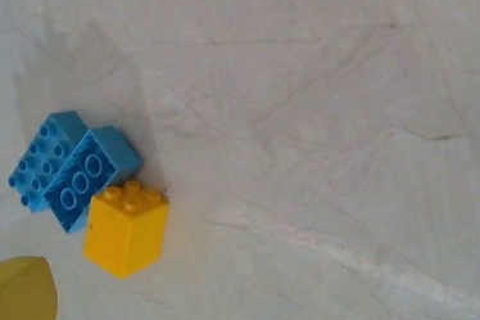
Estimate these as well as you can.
State whether the blue lego at (63, 130) appears to the left or right of the gripper in the photo. -> Left
camera frame: the location of the yellow-orange lego at (128, 216) relative to the blue lego at (63, 130), as left/right, up/down, forward/back distances? -> Right by 5.0 cm, down by 4.3 cm, back by 3.8 cm
